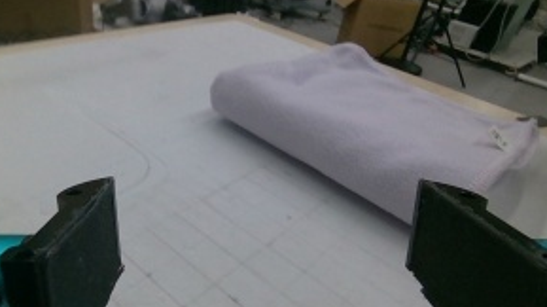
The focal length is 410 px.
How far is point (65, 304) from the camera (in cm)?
7.0
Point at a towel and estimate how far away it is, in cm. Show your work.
Location: (362, 118)
Edge pixels: (232, 70), (495, 181)
Size in pixels = √((495 − 232)² + (181 − 70)²) = 285 px
True size ≈ 18.1 cm
Depth = focal length × true size / size in pixels = 410 × 18.1 / 285 = 26.0 cm
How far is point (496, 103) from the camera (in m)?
2.333
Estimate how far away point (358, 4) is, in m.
2.541
